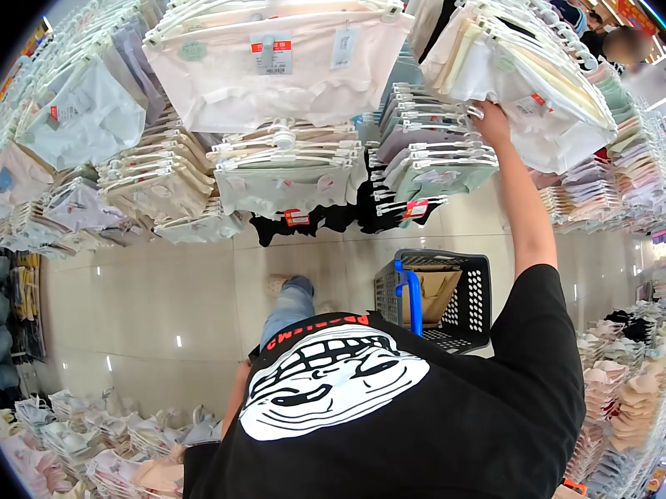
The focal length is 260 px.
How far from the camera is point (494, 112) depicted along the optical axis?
37.2cm

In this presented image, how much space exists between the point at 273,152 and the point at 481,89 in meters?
0.395

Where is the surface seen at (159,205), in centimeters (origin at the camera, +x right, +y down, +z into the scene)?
(-50.3, -13.6, 61.3)

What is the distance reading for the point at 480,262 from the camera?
3.112 ft

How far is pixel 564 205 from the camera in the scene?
0.891m

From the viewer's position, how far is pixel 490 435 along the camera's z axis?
0.123 metres

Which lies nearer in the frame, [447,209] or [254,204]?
[254,204]

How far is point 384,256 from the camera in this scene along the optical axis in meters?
1.446

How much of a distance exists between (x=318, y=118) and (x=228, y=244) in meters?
1.106

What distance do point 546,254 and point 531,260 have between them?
24 millimetres

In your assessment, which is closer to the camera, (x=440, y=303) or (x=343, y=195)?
(x=343, y=195)

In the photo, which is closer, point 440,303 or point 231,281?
point 440,303

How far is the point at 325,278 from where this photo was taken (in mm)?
1365

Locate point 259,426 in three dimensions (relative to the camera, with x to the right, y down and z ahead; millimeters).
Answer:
(-73, 165, 194)

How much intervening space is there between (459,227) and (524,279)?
3.999ft

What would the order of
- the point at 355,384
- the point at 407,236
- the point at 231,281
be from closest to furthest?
the point at 355,384 < the point at 231,281 < the point at 407,236

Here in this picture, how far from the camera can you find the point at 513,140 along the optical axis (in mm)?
417

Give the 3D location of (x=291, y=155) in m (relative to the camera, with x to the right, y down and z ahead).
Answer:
(-0.080, -0.178, 0.459)

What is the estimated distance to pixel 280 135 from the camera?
41.7 cm

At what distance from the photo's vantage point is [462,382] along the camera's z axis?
0.189m

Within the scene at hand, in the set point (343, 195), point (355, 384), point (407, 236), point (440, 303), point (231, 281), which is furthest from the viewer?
point (407, 236)

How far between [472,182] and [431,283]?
548mm

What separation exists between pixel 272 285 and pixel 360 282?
1.541ft
